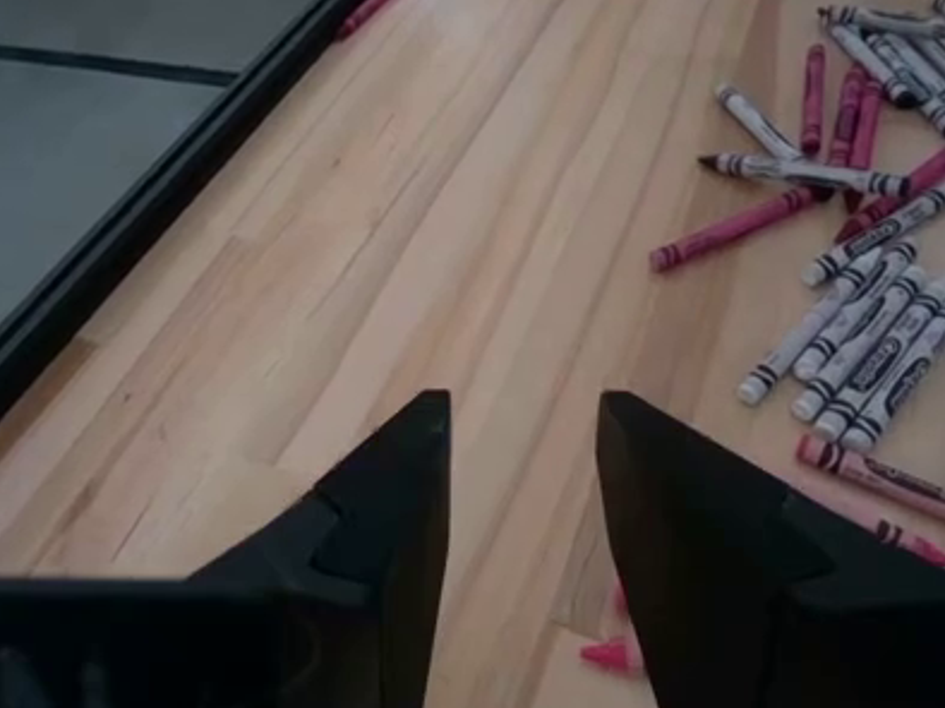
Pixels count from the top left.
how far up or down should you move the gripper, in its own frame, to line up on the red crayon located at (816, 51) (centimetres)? up by 4
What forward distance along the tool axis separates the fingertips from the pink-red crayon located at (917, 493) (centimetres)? 11
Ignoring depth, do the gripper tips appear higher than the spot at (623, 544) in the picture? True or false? True
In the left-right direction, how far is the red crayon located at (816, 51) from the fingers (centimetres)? right by 17
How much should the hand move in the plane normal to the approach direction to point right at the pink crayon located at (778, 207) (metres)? right by 0.12 / down by 0.02
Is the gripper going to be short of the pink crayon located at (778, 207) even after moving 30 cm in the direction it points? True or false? False
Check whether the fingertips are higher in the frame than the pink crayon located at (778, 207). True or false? False
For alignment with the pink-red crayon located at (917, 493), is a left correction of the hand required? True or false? False
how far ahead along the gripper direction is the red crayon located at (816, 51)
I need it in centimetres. 33
